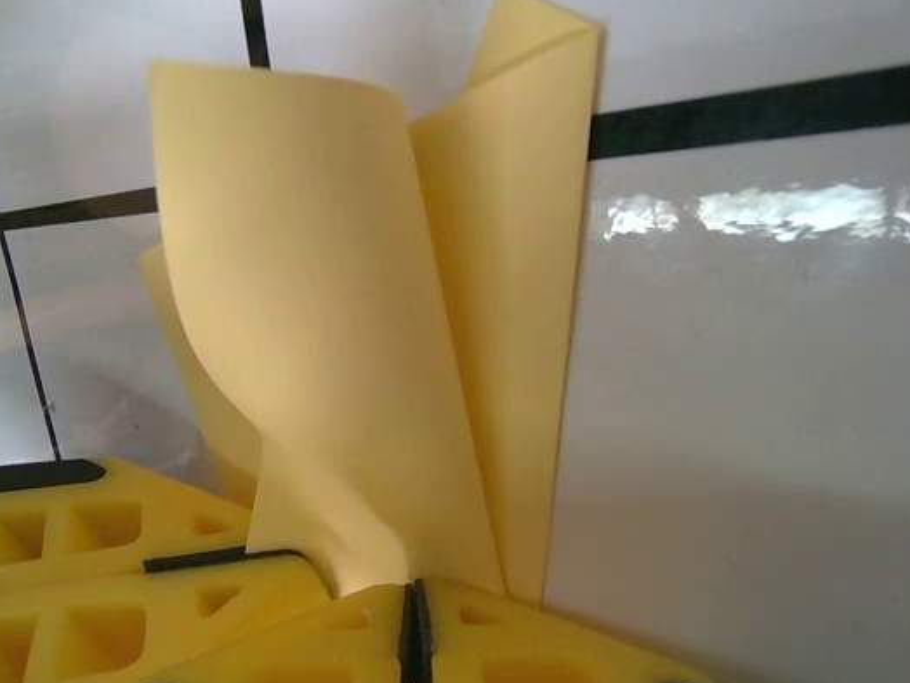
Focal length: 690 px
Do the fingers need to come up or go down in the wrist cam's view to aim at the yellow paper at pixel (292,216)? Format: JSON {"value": "up"}
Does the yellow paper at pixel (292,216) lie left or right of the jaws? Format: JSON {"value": "left"}
